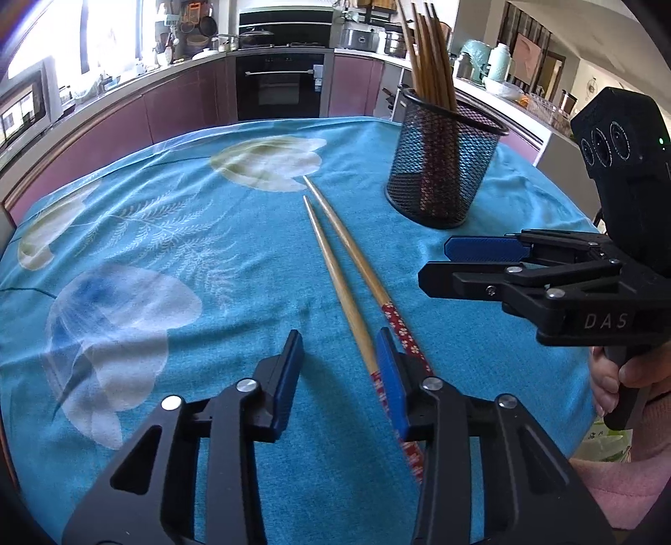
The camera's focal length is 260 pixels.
Looking through the camera, the blue flowered tablecloth located at (176, 234) is about 17 cm away.
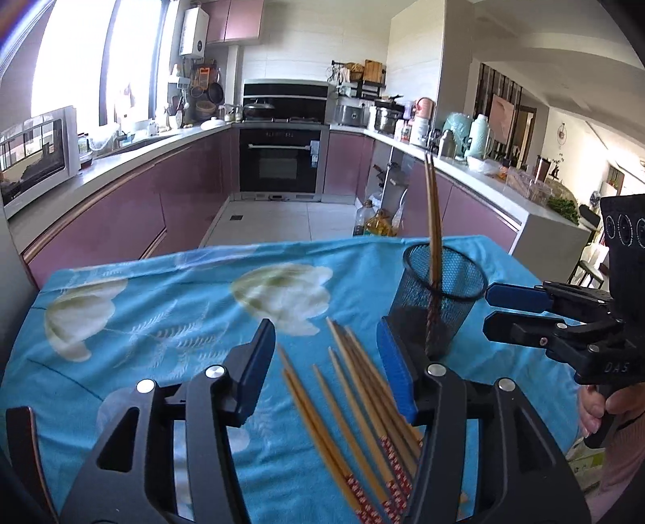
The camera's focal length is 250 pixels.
Looking through the camera, the blue floral cloth located at (161, 323) is about 23 cm away.
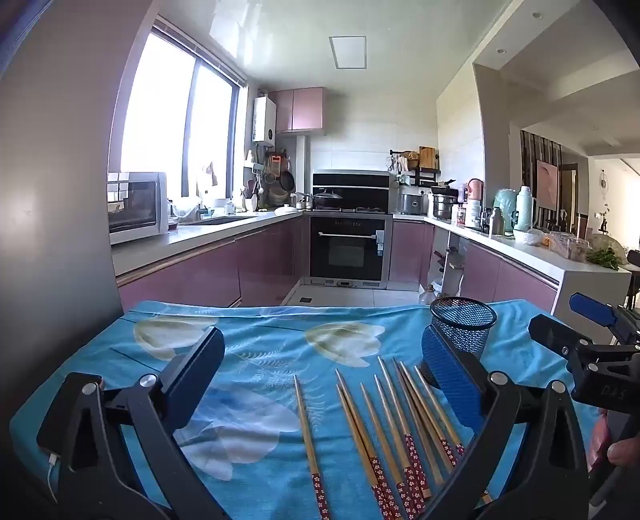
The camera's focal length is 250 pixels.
Looking through the camera, the blue tabletop located at (260, 352) is about 34 cm away.
